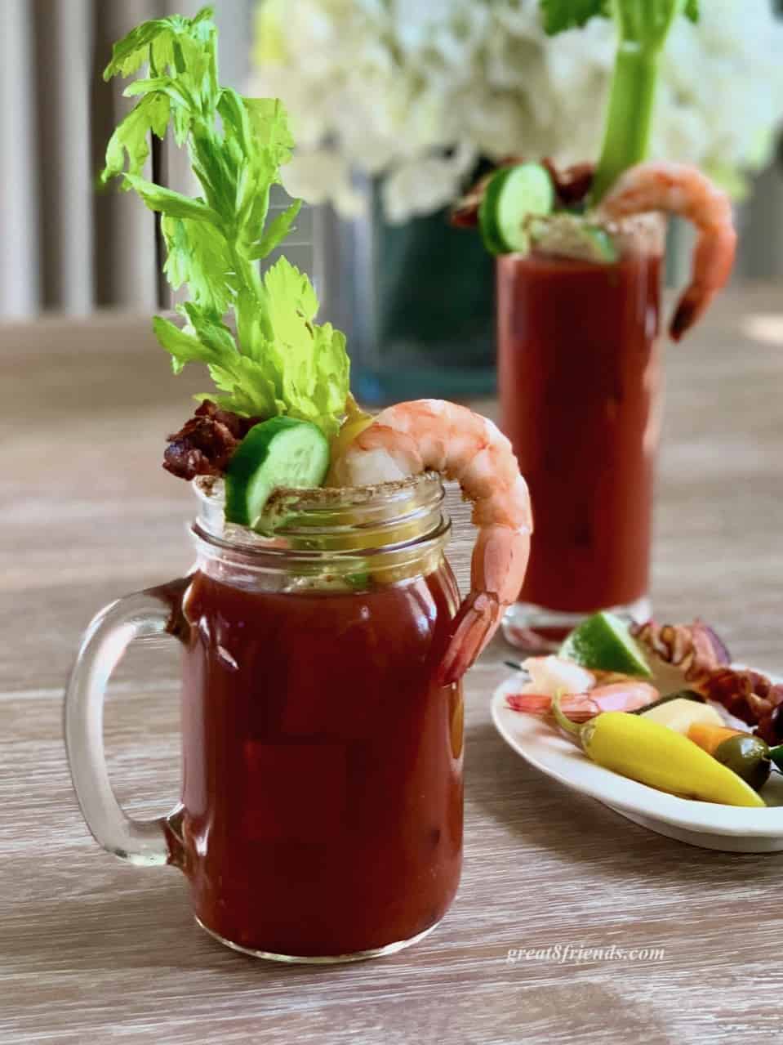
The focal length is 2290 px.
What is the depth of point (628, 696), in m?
0.753
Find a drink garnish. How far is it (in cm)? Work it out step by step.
Position in the image: (225, 230)
Edges: (153, 20), (329, 437)
Span in pixels = sqrt((329 - 153)**2 + (437 - 20)**2) = 453 px
Real span ~ 12.1 cm
Depth = focal length * real span / span in pixels = 2290 * 12.1 / 453 = 61.2 cm
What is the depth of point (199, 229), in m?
0.613
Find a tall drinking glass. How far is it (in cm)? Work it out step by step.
Position in the image: (585, 423)
Edges: (576, 624), (613, 225)
Span in pixels = sqrt((613 - 576)**2 + (624 - 225)**2) = 401 px
Real span ~ 15.2 cm
Depth = focal length * real span / span in pixels = 2290 * 15.2 / 401 = 86.8 cm
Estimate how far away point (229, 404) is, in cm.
62.5
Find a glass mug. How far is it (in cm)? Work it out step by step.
Position in the image: (300, 725)
Edges: (287, 959), (308, 491)
Span in pixels = sqrt((308 - 287)**2 + (959 - 491)**2) = 468 px
Real span ~ 12.9 cm
Depth = focal length * real span / span in pixels = 2290 * 12.9 / 468 = 63.1 cm
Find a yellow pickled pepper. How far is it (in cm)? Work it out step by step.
Position in the image: (659, 756)
Edges: (553, 708), (763, 802)
Span in pixels = sqrt((763 - 553)**2 + (802 - 708)**2) = 230 px
Real span ~ 7.1 cm
Depth = focal length * real span / span in pixels = 2290 * 7.1 / 230 = 70.7 cm
